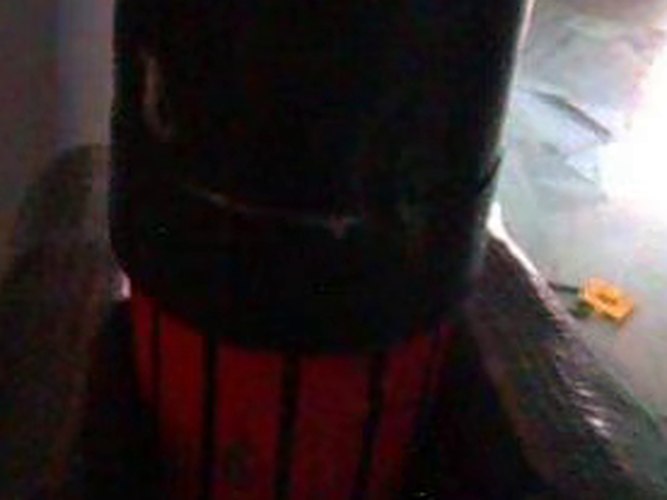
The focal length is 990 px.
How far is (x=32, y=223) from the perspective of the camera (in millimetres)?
76

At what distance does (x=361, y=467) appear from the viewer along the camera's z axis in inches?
2.69

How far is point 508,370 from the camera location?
6.6 cm

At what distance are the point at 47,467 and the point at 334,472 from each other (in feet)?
0.066

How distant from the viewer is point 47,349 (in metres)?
0.063

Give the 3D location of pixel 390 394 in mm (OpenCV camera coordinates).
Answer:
(3, 9, 66)

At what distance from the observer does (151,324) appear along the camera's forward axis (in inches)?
2.54

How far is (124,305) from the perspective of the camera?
6.9 centimetres

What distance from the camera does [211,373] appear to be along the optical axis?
0.208 feet

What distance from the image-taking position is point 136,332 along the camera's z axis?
67 millimetres

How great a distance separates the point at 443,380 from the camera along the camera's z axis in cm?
7.0

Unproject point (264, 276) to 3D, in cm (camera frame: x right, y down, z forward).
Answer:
(-0.4, 0.2, 5.9)

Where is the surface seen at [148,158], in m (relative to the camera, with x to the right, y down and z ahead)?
(-0.011, -0.006, 0.058)
